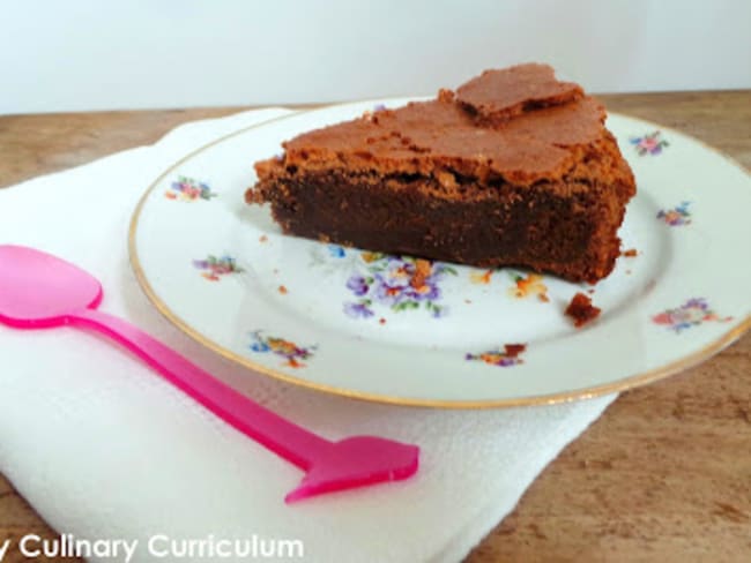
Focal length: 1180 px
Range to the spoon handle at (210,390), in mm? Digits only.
273
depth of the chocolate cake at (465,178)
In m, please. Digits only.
0.323
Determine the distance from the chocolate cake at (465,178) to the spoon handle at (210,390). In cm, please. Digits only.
9.6
